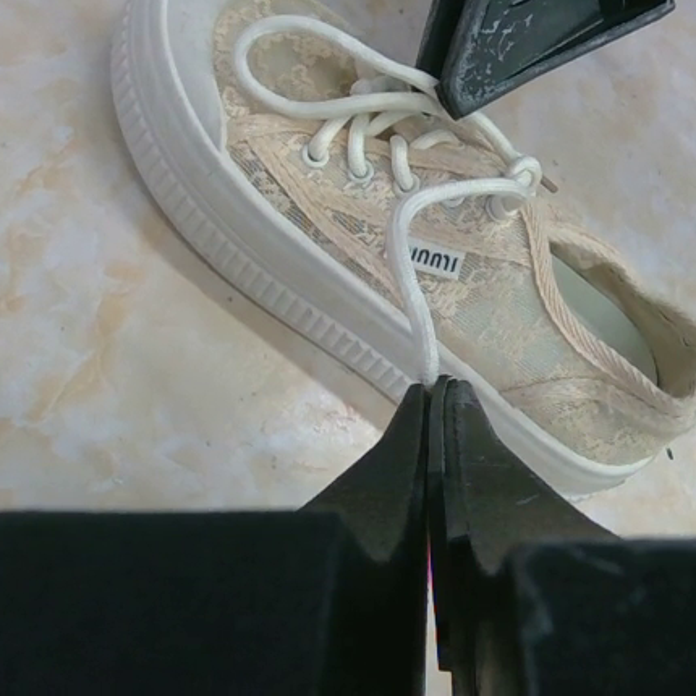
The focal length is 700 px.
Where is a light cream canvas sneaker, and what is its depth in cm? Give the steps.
Position in the image: (356, 206)
Edges: (124, 24), (672, 437)
Size in pixels = sqrt((672 - 124)^2 + (437 - 24)^2) = 686 px
Physical size ≈ 22.5 cm
Depth = focal length * physical size / size in pixels = 700 * 22.5 / 686 = 23.0 cm
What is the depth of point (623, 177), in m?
0.371
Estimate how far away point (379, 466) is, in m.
0.096
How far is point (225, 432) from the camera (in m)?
0.233
